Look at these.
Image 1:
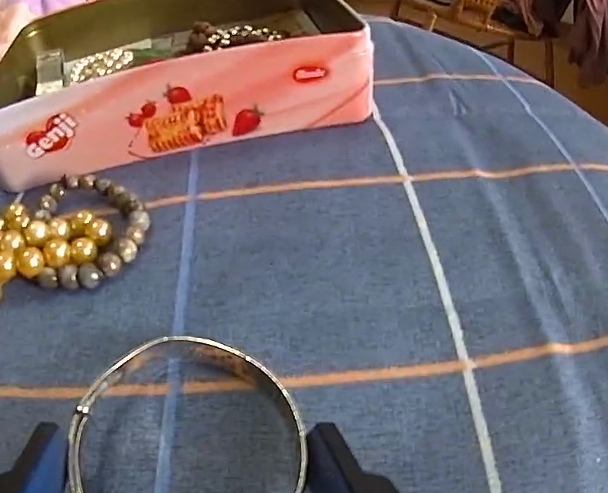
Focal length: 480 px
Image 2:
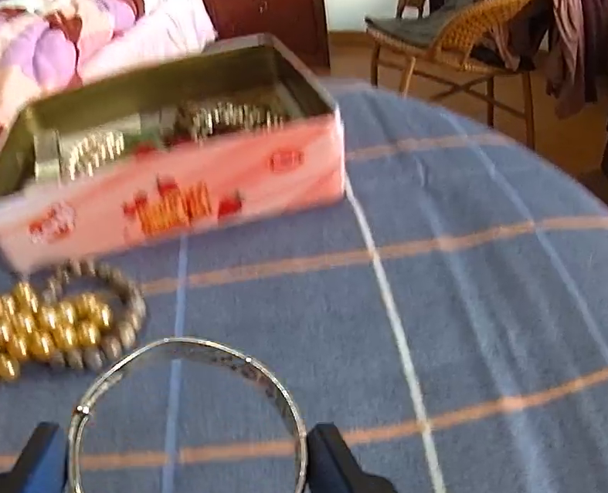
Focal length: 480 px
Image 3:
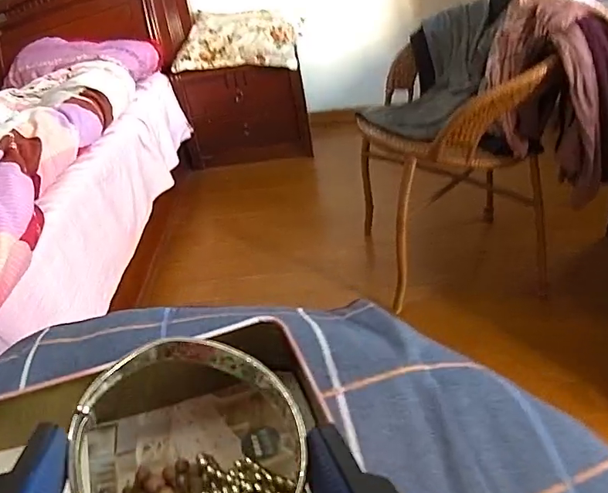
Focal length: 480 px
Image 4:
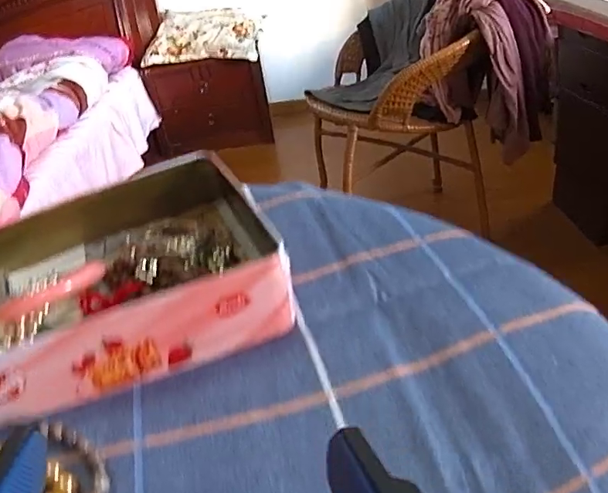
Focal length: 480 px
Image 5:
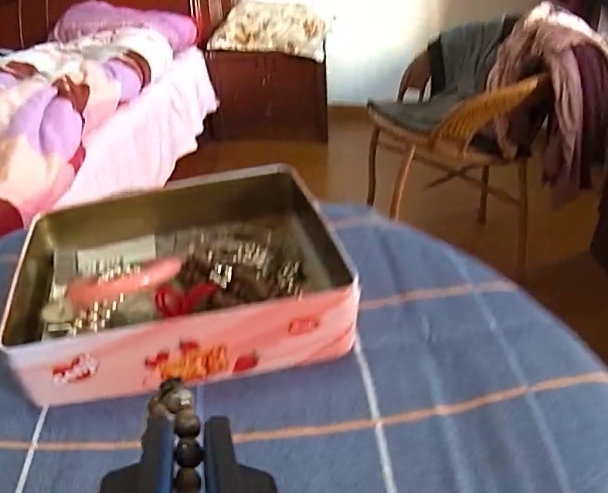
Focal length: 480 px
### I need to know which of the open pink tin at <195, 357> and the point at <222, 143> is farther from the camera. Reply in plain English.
Farther: the point at <222, 143>

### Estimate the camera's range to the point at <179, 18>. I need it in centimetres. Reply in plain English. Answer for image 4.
The depth is 195.3 cm.

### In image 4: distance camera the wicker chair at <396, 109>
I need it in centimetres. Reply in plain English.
Its depth is about 106.3 cm.

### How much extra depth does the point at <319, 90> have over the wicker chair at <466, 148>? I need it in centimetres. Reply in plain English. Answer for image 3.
Just about 132.6 cm.

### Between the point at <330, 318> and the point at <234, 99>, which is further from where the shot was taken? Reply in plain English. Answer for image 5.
My answer is the point at <234, 99>.

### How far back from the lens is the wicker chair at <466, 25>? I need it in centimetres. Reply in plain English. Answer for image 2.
Roughly 92.8 cm.

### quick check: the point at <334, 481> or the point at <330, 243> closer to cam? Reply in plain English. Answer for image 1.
Going with the point at <334, 481>.

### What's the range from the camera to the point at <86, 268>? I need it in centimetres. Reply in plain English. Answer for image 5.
Roughly 32.9 cm from the viewpoint.

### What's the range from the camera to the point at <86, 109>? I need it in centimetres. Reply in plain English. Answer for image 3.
Looks like 120.3 cm.

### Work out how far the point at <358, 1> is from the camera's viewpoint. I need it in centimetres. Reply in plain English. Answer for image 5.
Estimated at 215.9 cm.

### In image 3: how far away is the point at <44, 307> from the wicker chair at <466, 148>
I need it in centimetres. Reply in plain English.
Best guess: 88.7 cm.

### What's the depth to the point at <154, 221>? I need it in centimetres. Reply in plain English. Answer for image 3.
About 172.2 cm.

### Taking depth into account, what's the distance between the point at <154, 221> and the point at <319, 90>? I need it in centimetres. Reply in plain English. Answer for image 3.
Just about 108.4 cm.

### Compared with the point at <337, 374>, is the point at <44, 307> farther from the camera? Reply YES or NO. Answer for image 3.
YES

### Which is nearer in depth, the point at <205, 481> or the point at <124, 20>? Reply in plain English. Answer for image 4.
The point at <205, 481> is the nearer one.

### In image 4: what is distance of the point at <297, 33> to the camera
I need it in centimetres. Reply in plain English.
226.8 cm or so.

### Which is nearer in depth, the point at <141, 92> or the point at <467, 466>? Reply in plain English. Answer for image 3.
The point at <467, 466>, it seems.

